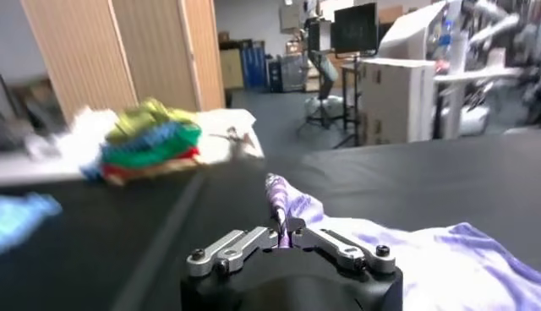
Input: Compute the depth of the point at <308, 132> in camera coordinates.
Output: About 3355 mm.
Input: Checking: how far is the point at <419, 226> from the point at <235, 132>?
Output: About 634 mm.
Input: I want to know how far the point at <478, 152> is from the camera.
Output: About 539 mm.
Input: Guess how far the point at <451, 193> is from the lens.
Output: About 422 mm.
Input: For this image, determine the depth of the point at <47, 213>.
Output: About 513 mm.
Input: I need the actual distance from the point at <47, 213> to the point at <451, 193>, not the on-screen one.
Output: About 701 mm.
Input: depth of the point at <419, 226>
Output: About 363 mm.
